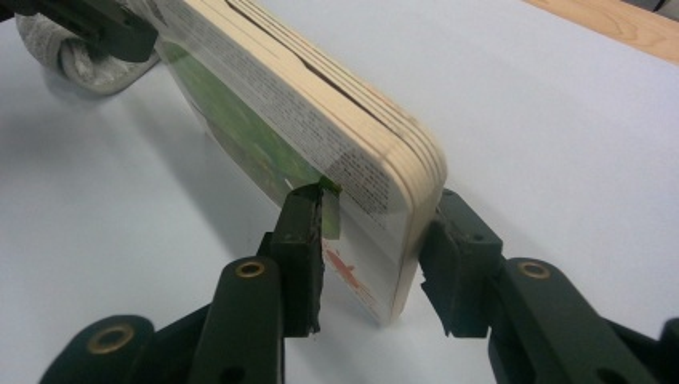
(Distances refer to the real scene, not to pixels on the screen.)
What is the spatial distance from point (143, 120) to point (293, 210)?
0.731ft

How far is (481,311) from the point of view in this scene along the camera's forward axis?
76mm

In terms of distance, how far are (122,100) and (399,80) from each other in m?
0.21

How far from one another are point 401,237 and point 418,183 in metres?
0.02

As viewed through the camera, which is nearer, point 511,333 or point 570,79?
point 511,333

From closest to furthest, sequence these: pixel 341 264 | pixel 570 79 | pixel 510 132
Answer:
pixel 341 264 < pixel 510 132 < pixel 570 79

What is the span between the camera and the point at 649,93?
0.774 ft

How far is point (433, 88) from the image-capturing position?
0.824 feet

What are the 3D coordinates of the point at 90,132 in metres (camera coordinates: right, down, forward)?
(-0.183, -0.044, 0.254)

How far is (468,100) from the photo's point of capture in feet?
0.80

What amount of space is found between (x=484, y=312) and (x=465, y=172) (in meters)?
0.15

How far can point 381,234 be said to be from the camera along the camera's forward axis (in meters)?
0.09

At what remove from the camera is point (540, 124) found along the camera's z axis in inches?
8.94

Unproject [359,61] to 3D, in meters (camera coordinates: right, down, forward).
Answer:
(0.016, -0.102, 0.273)

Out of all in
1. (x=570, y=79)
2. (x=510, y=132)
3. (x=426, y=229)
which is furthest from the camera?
(x=570, y=79)

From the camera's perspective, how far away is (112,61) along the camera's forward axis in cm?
26.7

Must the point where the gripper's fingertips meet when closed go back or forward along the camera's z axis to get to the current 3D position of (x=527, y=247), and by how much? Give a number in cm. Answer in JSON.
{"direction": "forward", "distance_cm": 7.1}

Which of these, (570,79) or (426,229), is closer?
(426,229)

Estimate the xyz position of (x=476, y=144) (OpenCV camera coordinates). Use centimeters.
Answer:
(8.8, -3.0, 22.2)

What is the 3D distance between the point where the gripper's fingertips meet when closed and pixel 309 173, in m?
0.02

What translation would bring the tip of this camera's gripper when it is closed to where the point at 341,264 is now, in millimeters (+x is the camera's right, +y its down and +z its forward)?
(-7, 27, 48)

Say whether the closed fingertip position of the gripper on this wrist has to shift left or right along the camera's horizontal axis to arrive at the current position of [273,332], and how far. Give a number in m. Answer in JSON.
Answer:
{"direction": "left", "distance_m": 0.019}

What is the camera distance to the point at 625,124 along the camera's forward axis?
22.3 cm

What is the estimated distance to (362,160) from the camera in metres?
0.07

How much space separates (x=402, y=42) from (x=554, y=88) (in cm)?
11.8

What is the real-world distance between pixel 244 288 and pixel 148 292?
0.15 meters

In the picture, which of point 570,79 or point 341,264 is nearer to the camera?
point 341,264
